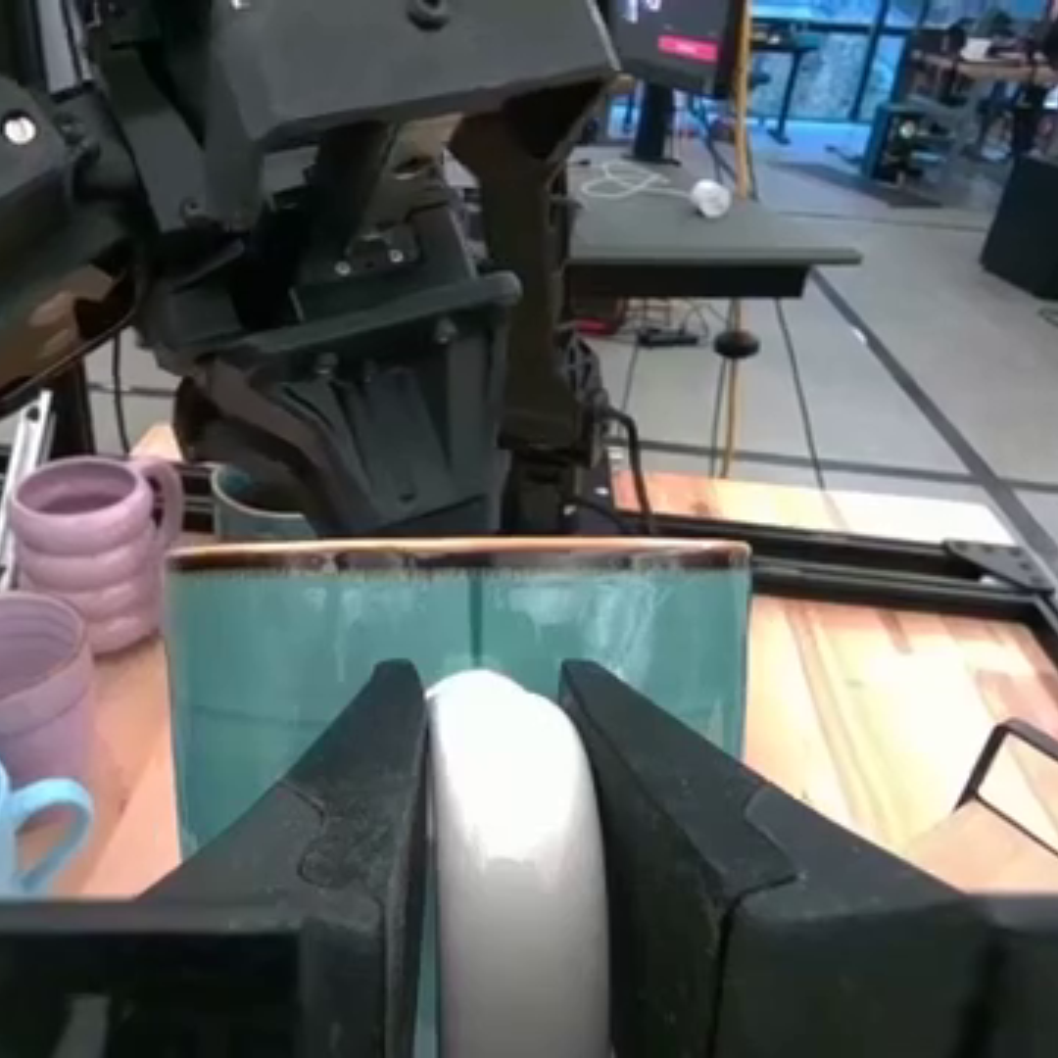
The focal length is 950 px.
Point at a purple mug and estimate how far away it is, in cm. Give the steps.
Location: (95, 542)
Endpoints: (95, 456), (95, 650)
Size in the image = 650 - 456 = 194 px
Real size ≈ 12.4 cm
Distance = focal length · real size / size in the image = 950 · 12.4 / 194 = 60.7 cm
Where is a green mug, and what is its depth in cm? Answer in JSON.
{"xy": [289, 615], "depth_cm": 12.3}
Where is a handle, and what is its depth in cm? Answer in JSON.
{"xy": [48, 794], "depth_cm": 40.1}
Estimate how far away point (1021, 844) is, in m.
0.33
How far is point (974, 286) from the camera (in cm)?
460.9
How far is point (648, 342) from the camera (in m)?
3.57
